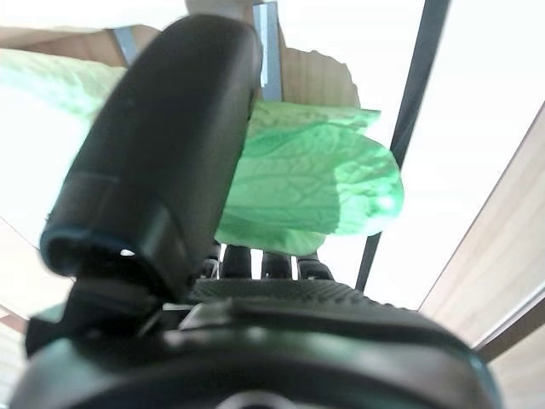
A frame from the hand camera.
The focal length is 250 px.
camera-to-spot at pixel (82,349) distance: 0.047 m.
the spot at pixel (149,108) depth (from camera): 0.062 m.
dist the spot at pixel (193,227) to the spot at pixel (169,216): 0.007 m.
depth of the spot at pixel (193,227): 0.059 m.
est. distance the spot at pixel (185,257) to the spot at pixel (149,108): 0.037 m.
